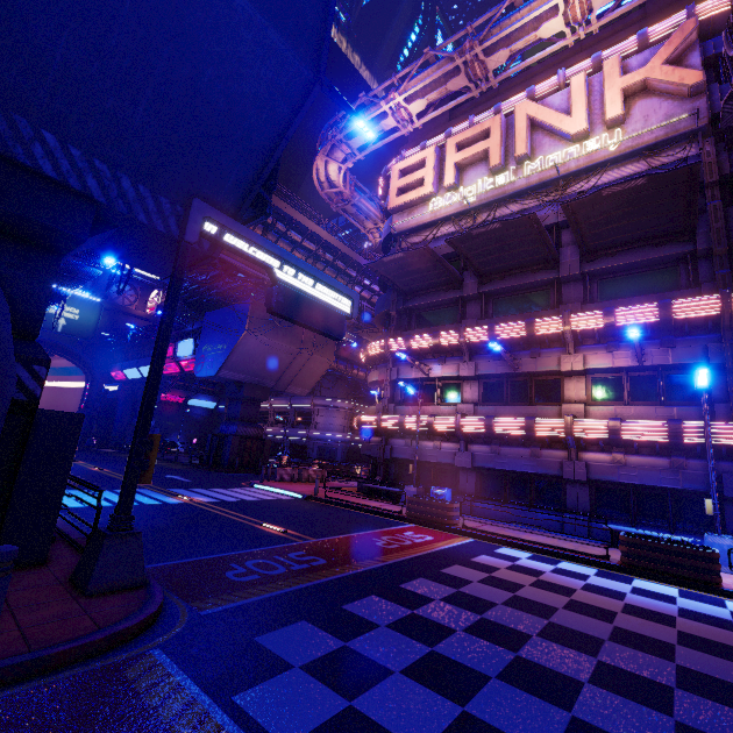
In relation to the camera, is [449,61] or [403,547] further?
[449,61]

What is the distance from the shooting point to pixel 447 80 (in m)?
22.1

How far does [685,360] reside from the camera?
14377 millimetres

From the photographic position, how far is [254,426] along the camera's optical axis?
3340 cm

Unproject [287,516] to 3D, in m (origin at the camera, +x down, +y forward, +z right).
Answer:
(5.79, 14.41, -3.04)

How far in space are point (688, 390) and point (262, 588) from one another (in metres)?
16.8

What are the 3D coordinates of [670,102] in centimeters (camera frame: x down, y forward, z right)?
(-1121, 1585, 1295)

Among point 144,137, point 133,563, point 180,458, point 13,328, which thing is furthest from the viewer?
point 180,458

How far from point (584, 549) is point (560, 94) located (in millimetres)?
21438

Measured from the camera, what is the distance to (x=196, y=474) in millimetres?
26107

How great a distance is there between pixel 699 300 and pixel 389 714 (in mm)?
16847

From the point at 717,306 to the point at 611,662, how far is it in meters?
13.8

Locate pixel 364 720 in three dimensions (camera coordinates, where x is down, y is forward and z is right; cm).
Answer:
(369, 388, -2)

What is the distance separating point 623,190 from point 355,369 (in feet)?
103

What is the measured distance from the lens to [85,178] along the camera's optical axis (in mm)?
7667

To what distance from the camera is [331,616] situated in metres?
6.21

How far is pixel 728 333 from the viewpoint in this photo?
538 inches

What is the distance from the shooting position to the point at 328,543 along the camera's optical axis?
10.9 meters

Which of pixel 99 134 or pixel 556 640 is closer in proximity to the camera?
pixel 556 640

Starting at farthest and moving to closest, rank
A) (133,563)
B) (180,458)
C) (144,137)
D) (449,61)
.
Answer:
(180,458), (449,61), (144,137), (133,563)

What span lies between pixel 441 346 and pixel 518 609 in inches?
580

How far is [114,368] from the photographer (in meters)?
48.0
